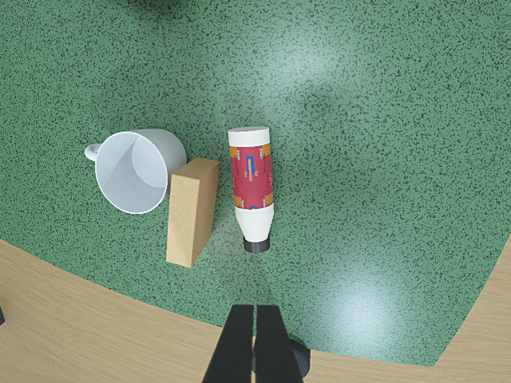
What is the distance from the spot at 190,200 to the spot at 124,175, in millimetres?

115

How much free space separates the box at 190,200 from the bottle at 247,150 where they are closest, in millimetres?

17

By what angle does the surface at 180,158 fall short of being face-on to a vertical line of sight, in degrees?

83

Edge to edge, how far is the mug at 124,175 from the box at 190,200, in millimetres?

6

